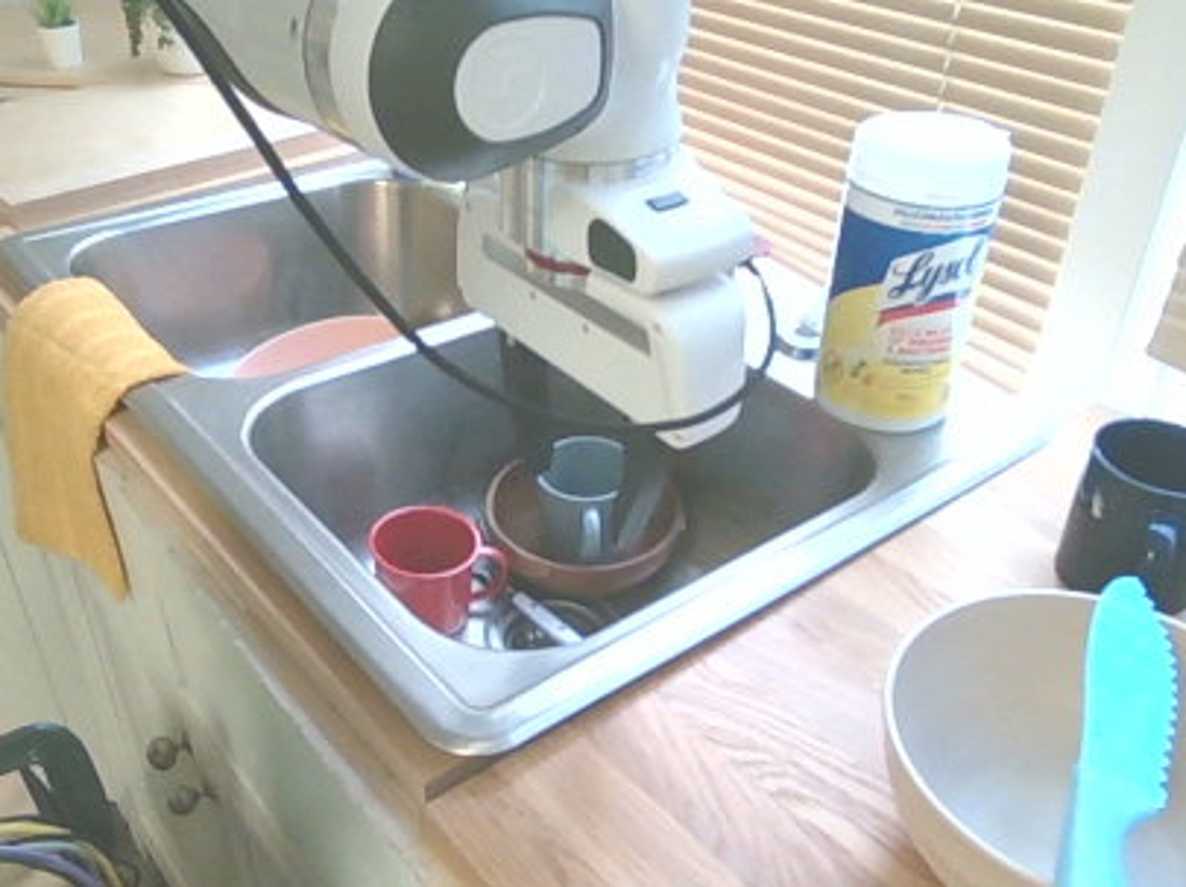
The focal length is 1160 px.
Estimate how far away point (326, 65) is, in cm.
44.2
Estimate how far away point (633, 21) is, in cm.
47.3
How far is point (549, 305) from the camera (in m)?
0.596
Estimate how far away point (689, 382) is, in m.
0.520
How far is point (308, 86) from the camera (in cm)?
46.1
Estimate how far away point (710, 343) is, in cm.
51.8
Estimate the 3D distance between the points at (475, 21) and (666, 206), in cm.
13.2
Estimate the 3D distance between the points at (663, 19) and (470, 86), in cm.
10.8
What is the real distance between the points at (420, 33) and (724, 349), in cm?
19.6
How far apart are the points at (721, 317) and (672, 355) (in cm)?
2.8
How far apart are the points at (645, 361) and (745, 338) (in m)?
0.048
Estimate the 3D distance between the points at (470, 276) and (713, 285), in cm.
18.1
